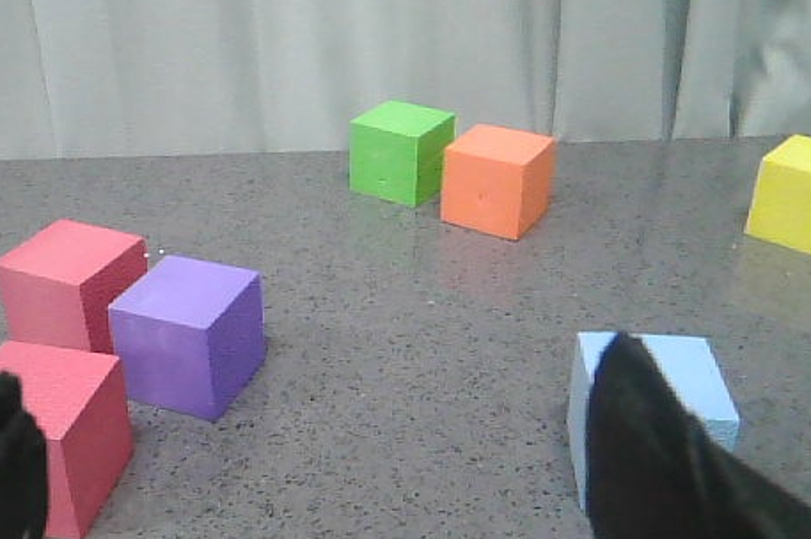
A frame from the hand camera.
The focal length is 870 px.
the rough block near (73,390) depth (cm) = 39.3
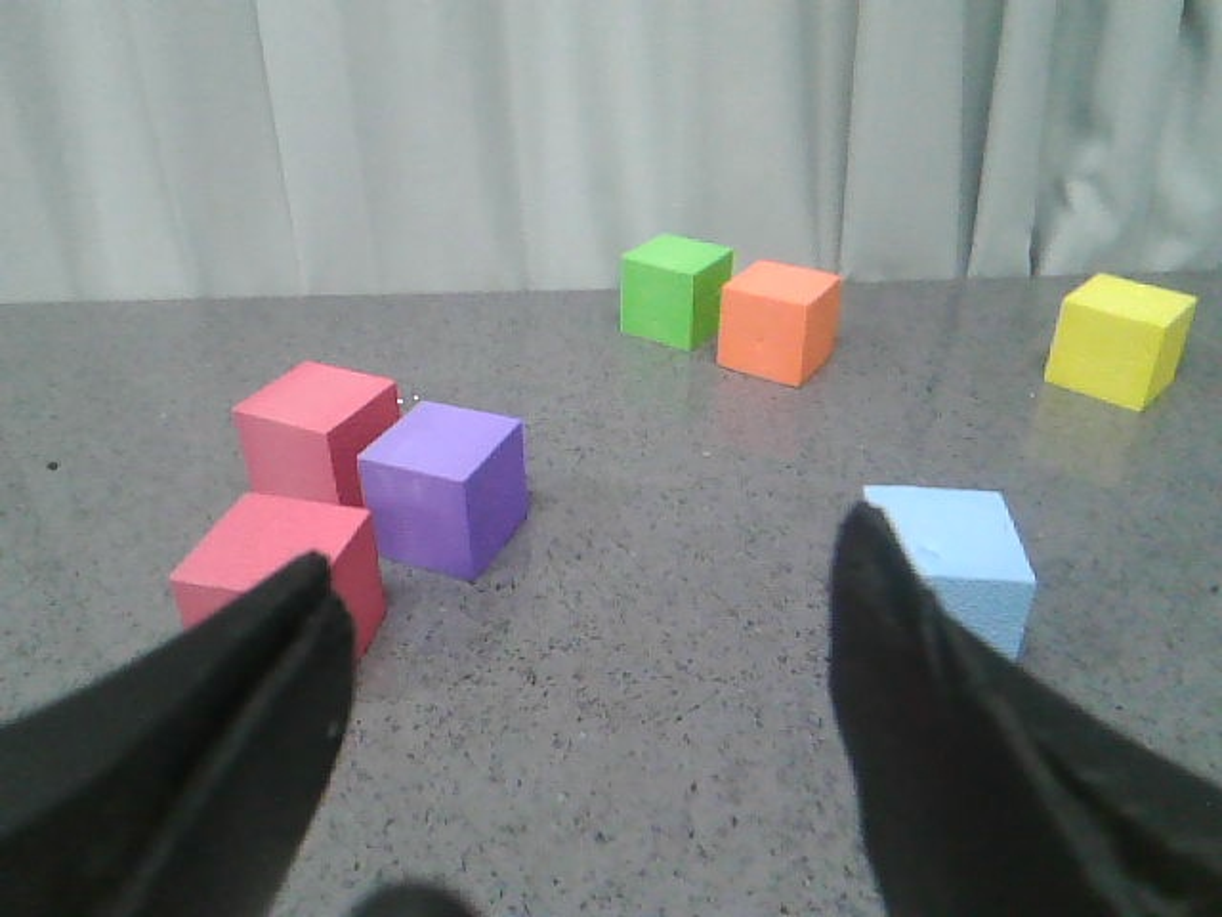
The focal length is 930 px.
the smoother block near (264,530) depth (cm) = 40.0
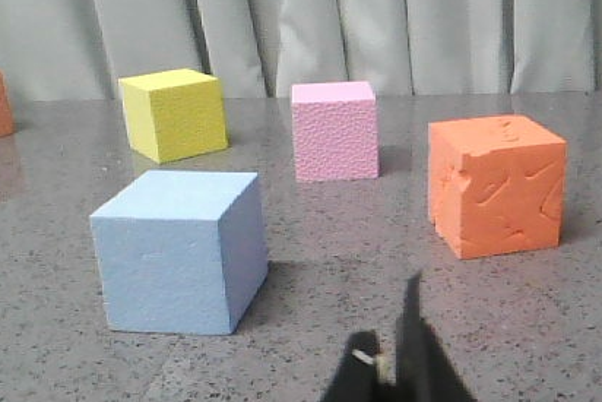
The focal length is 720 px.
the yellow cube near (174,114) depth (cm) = 57.1
